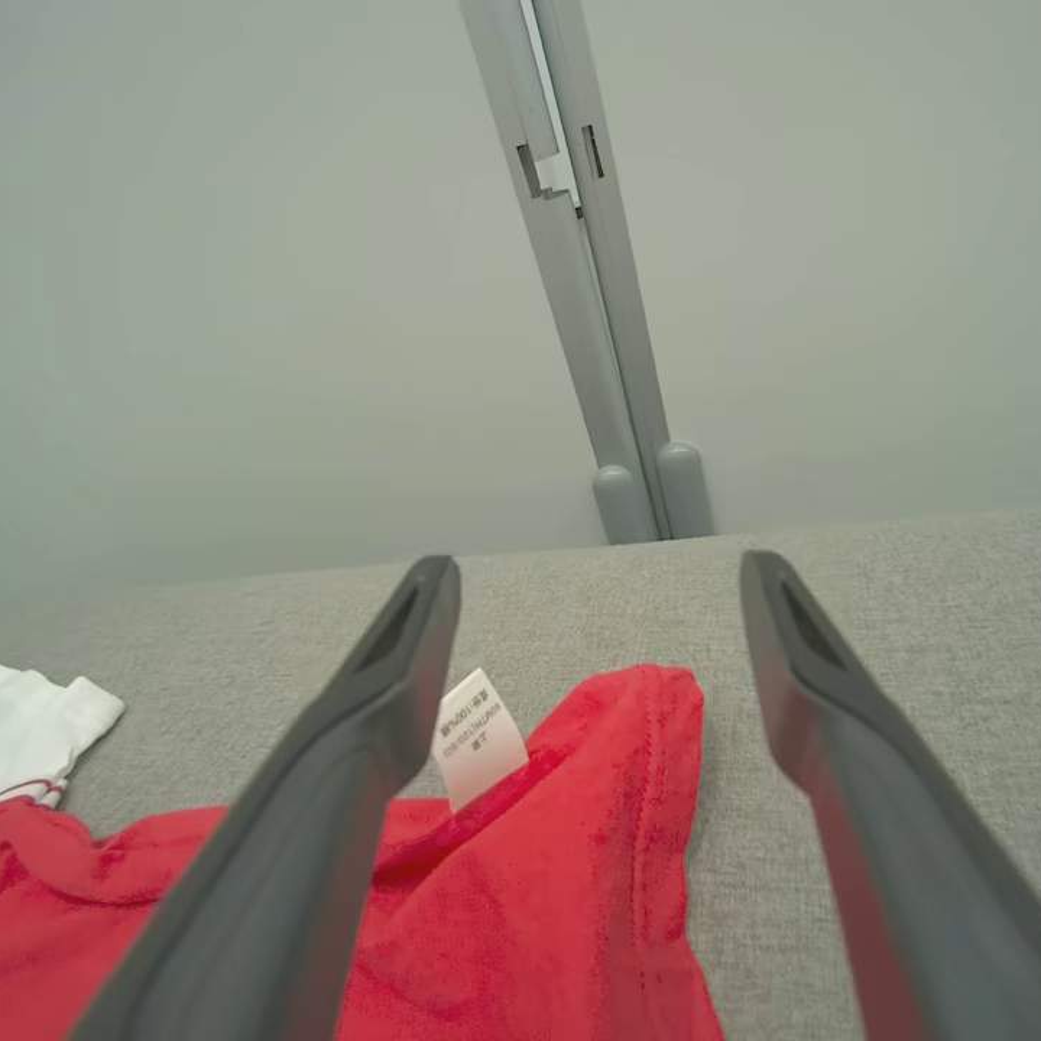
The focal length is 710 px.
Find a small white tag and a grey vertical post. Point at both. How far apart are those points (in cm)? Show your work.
Small white tag: at (479, 733), depth ≈ 18.6 cm
Grey vertical post: at (589, 289), depth ≈ 53.8 cm
Difference in the image plane ≈ 23.4 cm
Depth difference = 53.8 - 18.6 = 35.2 cm
Total distance = sqrt(difference in the image plane^2 + depth difference^2) = sqrt(23.4^2 + 35.2^2) = 42.3 cm
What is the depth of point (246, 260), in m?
0.56
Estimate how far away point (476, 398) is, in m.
0.60
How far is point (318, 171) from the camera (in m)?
0.51
